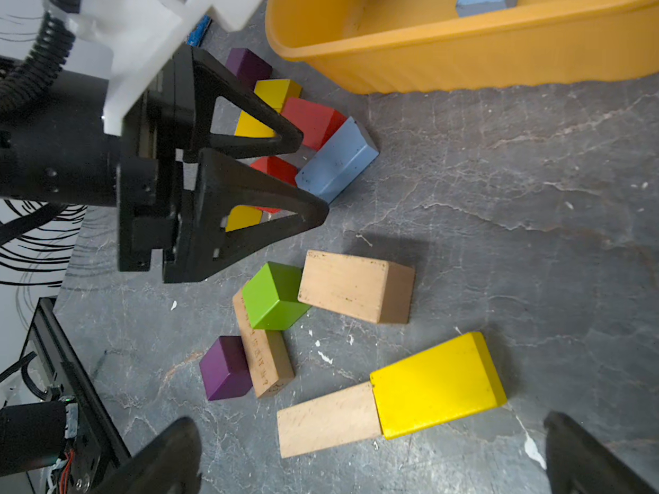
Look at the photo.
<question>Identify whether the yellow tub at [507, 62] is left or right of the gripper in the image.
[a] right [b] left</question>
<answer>a</answer>
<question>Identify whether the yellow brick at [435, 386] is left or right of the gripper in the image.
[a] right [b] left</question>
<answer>a</answer>
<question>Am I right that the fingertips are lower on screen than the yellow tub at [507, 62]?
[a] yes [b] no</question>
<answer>a</answer>
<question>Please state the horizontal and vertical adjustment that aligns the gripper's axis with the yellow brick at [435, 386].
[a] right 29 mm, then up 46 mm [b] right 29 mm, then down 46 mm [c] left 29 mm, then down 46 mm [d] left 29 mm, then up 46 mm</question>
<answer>b</answer>
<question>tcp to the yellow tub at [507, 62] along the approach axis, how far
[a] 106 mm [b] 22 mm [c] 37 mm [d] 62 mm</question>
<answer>a</answer>
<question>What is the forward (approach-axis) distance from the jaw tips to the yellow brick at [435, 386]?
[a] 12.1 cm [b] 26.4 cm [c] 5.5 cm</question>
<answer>c</answer>
